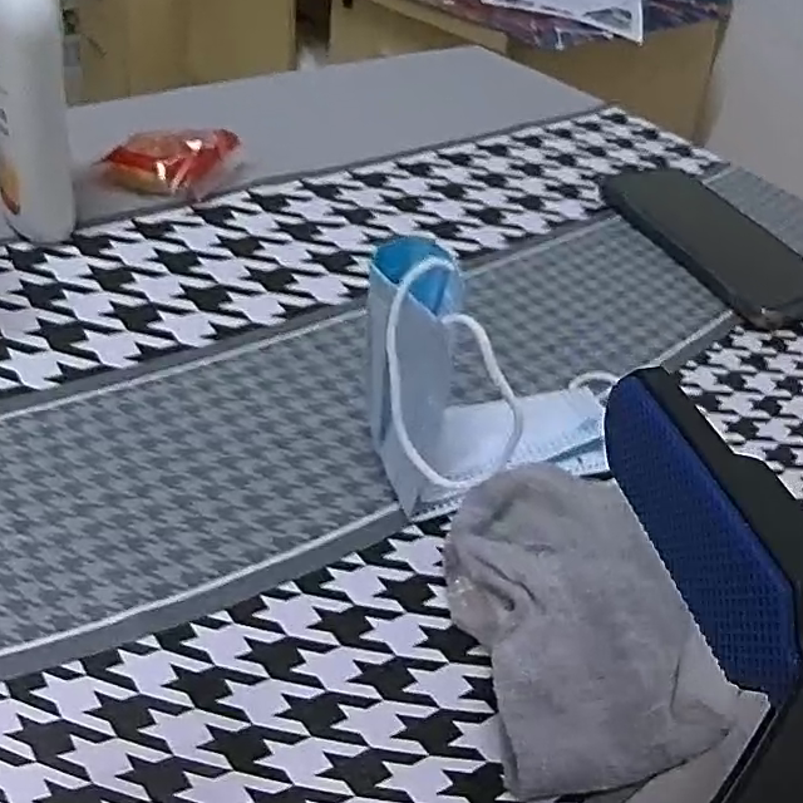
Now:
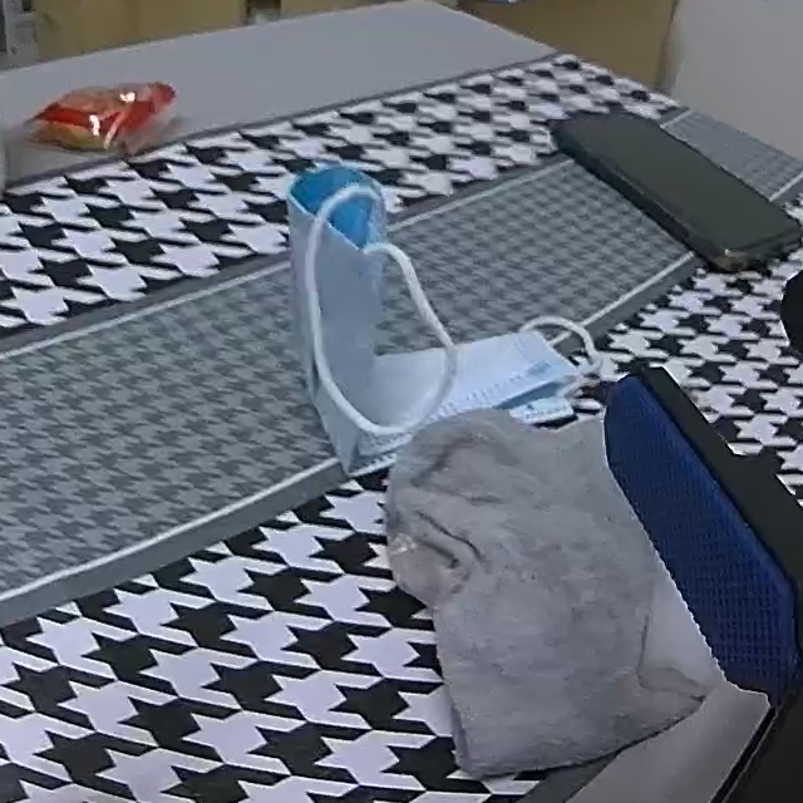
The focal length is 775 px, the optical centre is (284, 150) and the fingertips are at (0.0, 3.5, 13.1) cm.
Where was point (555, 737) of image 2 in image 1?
[595, 763]
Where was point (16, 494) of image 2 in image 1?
[96, 533]
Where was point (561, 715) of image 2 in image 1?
[602, 743]
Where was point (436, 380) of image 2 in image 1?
[496, 435]
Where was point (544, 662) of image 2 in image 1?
[589, 695]
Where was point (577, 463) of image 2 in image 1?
[623, 516]
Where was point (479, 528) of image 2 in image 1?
[535, 575]
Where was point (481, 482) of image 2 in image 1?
[536, 532]
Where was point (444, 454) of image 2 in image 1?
[504, 505]
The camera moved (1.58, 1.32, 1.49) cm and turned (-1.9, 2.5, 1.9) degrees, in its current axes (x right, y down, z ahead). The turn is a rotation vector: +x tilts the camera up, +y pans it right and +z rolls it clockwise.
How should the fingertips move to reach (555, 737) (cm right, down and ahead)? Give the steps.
Same point in image 1: (595, 763)
Lens distortion: too large to triangulate
Estimated depth ~ 13.7 cm
Right of the camera ~ 6.5 cm
Down from the camera ~ 14.0 cm
From the fingertips = (right, down, depth) - fingertips = (6.5, 14.0, 13.7) - (0.0, 3.5, 13.1) = (6.5, 10.5, 0.6) cm
Between the fingers? no
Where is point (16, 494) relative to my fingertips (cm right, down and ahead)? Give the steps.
Same point in image 1: (96, 533)
Lens distortion: too large to triangulate
Estimated depth ~ 22.1 cm
Right of the camera ~ -8.6 cm
Down from the camera ~ 11.1 cm
From the fingertips = (right, down, depth) - fingertips = (-8.6, 11.1, 22.1) - (0.0, 3.5, 13.1) = (-8.6, 7.6, 9.0) cm
Between the fingers? no
